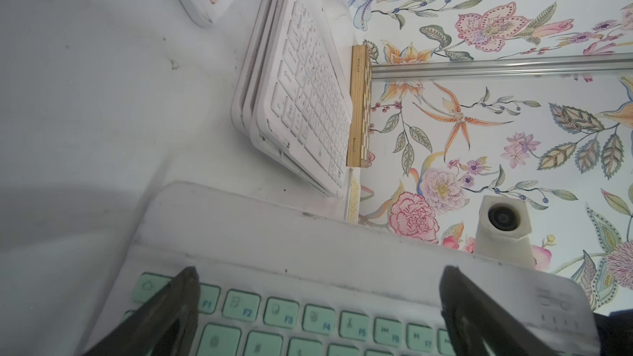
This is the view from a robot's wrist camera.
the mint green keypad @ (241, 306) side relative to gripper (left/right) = left
